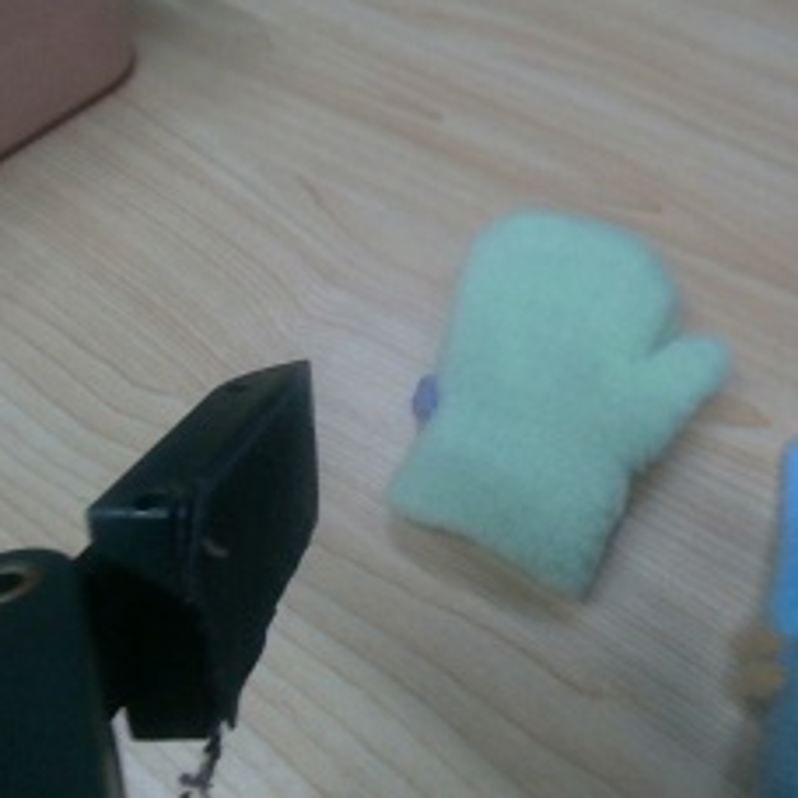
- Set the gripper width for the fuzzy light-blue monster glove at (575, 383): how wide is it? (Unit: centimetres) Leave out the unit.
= 7.1
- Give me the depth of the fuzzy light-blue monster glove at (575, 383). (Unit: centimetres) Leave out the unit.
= 21.4
